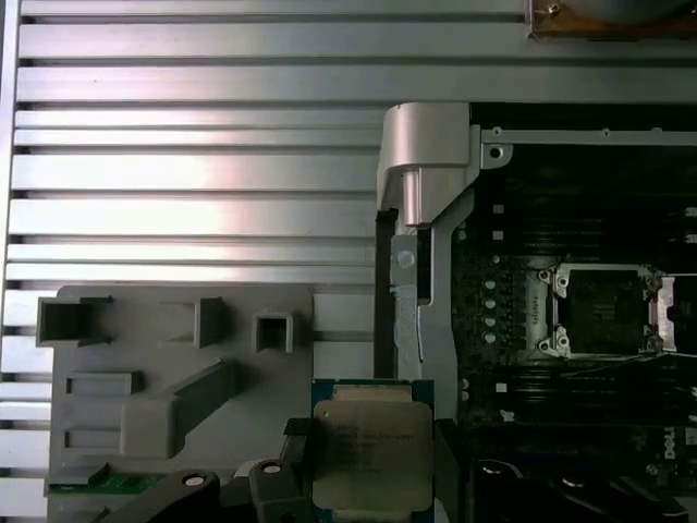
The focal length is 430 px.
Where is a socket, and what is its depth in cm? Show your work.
Pixel: (599, 311)
Endpoints: (552, 310), (648, 313)
Apparent span = √((648 − 552)² + (313 − 310)²) = 96 px
Physical span ≈ 7.4 cm
Depth = focal length × physical span ÷ apparent span = 430 × 7.4 ÷ 96 = 33.1 cm
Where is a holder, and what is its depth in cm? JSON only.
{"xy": [164, 372], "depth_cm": 35.8}
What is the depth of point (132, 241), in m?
0.373
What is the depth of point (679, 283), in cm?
33.6
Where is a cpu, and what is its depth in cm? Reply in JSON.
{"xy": [370, 449], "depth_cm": 15.2}
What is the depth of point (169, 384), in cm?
35.8
